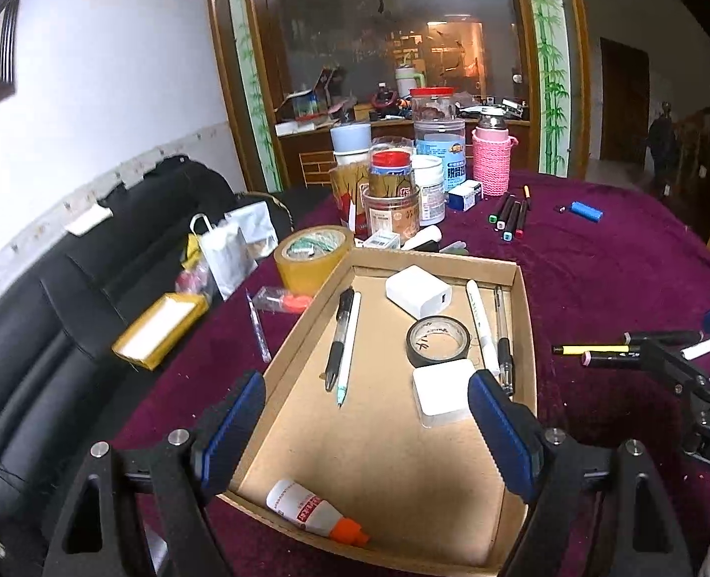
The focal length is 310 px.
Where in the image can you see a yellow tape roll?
(314, 255)

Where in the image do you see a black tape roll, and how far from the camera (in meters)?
[440, 342], 0.283 meters

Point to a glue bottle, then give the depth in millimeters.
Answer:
(316, 506), 159 millimeters

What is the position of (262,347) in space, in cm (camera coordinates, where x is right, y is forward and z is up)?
(-10.0, 31.6, -6.3)

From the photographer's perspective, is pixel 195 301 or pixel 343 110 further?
pixel 343 110

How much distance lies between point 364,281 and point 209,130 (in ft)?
5.455

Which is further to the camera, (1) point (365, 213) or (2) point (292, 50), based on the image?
(2) point (292, 50)

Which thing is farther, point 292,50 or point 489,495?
point 292,50

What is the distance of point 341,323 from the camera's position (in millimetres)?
315

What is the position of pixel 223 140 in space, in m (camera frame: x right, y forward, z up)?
(-0.808, 1.584, 0.895)

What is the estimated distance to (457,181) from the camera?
546 millimetres

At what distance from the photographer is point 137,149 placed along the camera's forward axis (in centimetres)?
107.6

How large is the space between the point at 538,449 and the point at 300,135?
153.0cm

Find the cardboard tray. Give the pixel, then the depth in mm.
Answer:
[519, 332], 249 mm

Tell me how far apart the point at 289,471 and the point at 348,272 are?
242 mm

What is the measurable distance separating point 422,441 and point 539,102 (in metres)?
1.372

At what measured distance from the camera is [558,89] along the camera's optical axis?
3.120 feet

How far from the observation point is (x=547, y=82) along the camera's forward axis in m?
0.953

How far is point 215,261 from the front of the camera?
885 mm

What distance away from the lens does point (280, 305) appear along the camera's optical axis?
1.215 ft

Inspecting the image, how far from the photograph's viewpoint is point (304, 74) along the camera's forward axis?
4.335 ft
